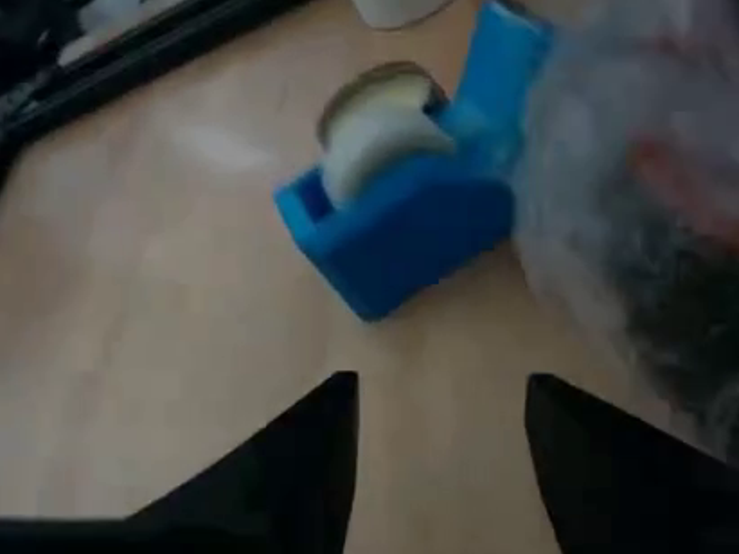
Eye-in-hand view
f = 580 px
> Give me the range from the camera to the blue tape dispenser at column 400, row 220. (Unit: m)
Maybe 0.218 m.
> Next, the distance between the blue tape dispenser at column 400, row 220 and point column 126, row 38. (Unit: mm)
approx 428 mm
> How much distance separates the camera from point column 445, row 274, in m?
About 0.245 m.
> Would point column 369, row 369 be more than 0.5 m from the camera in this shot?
no
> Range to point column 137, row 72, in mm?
That's 498 mm.
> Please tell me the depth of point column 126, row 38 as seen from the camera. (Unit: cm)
Looks like 52.6 cm.
